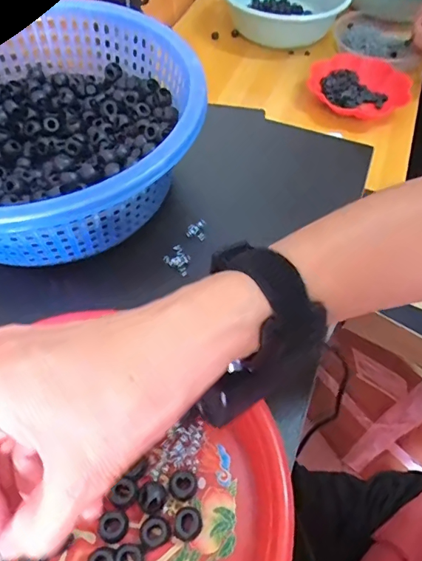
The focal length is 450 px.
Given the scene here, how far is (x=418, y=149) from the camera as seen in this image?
4.029ft

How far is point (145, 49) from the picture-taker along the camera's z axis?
1.409ft

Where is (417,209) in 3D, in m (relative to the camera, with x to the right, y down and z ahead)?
(0.105, -0.036, 0.226)

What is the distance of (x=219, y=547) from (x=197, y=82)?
1.088 feet

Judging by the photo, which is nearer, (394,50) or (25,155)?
(25,155)

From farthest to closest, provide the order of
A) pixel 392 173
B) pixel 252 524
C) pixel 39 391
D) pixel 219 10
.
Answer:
1. pixel 219 10
2. pixel 392 173
3. pixel 252 524
4. pixel 39 391

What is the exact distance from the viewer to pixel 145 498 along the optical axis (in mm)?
276

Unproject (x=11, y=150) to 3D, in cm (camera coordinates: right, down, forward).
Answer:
(-18.9, -12.4, 43.2)

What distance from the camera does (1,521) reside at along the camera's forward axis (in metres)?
0.200

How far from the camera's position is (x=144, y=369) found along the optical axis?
0.579 feet

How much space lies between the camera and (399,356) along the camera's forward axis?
0.637 m

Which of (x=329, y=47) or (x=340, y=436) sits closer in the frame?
(x=340, y=436)

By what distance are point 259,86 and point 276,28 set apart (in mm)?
170

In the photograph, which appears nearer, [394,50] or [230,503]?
[230,503]

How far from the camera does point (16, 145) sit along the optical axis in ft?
1.429

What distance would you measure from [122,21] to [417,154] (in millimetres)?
1070

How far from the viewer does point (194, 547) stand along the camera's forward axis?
273 millimetres

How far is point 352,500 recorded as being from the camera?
0.422 m

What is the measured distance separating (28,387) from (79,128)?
0.339 meters

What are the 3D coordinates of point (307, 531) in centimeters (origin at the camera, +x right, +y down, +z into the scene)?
(8.4, 21.9, 39.8)

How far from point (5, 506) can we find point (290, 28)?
1.131 meters

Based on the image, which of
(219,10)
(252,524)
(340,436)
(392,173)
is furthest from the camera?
(219,10)

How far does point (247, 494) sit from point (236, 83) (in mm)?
952
